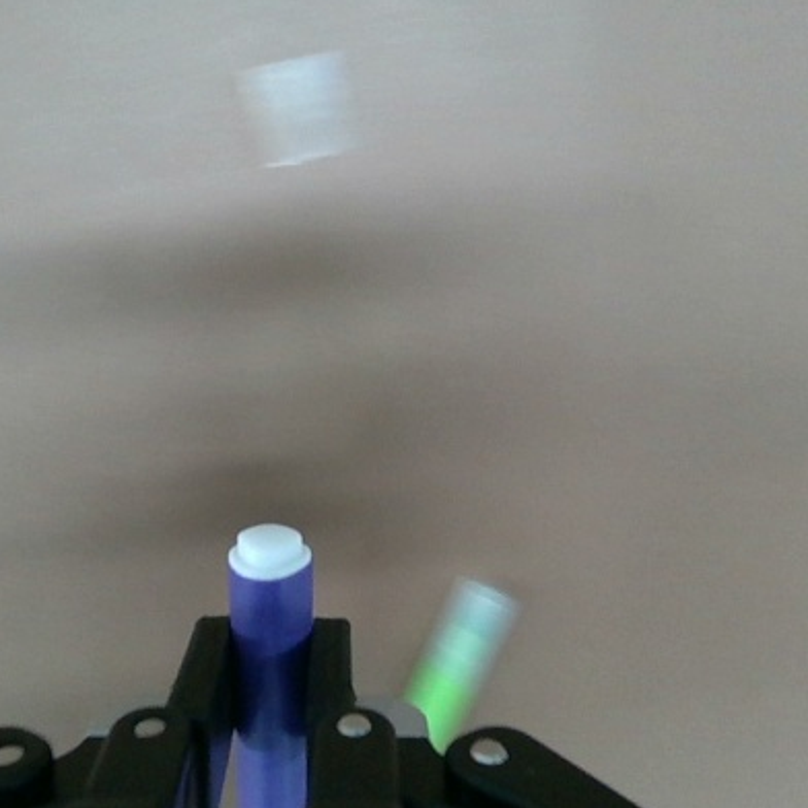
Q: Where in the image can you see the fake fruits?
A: I can't spot any fake fruits.
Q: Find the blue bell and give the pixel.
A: I can't answer that: there isn't a blue bell in the photo.
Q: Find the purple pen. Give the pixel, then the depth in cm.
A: (268, 611), 14.6 centimetres
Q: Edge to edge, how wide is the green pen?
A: It's about 2.5 centimetres across.
